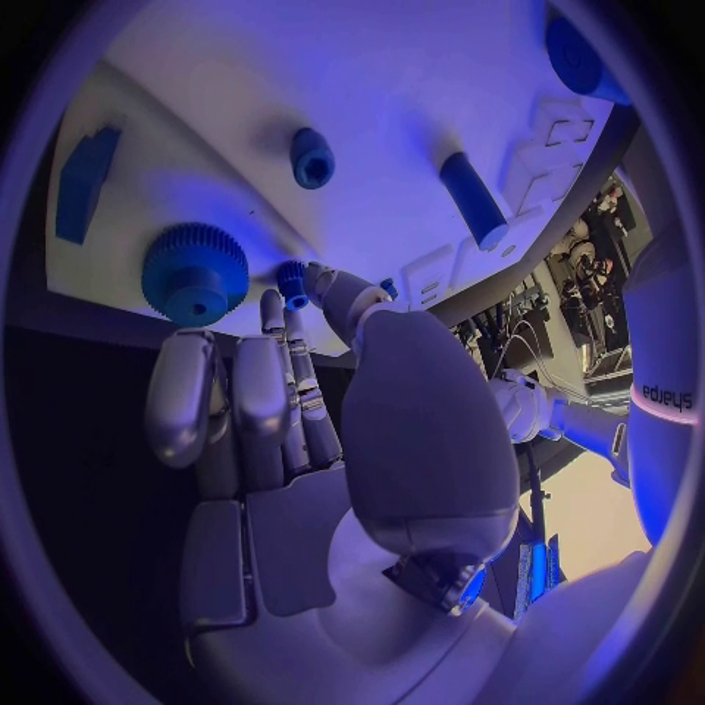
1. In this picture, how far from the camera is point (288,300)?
Roughly 12.4 cm.
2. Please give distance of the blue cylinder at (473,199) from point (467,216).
Somewhere around 0.7 cm.
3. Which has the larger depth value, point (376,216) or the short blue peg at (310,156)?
My answer is point (376,216).
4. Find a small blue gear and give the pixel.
(294,281)
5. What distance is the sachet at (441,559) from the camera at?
I don't see a sachet.
